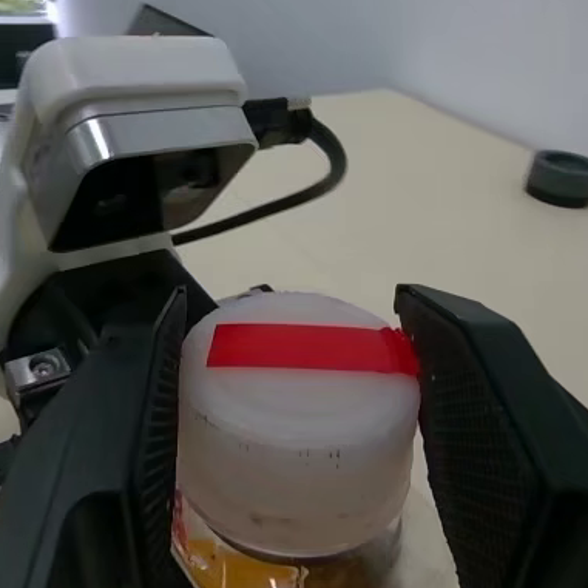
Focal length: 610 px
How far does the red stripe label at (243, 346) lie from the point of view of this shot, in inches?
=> ~3.9 in.
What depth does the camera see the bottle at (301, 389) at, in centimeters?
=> ~9.0 cm.
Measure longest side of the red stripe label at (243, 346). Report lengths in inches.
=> ~1.2 in.
